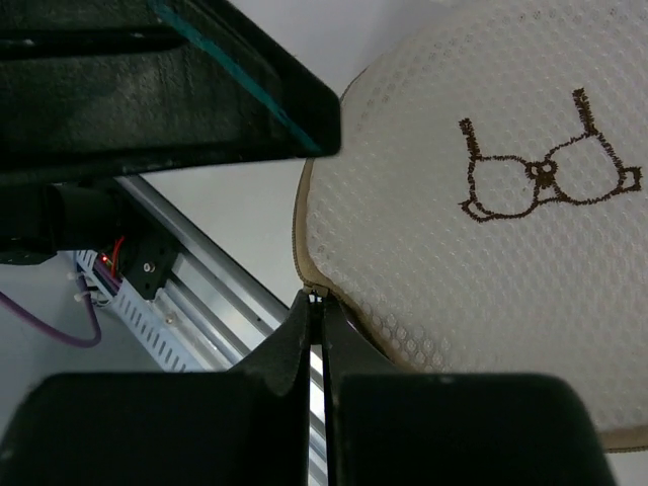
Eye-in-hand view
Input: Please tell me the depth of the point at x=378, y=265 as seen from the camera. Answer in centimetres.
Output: It's 12.7 centimeters away.
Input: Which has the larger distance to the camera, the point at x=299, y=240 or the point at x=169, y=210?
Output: The point at x=169, y=210, by depth.
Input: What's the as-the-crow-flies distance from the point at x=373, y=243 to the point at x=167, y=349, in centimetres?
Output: Roughly 31.8 centimeters in a straight line.
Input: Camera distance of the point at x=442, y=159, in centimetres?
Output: Somewhere near 13.1 centimeters.
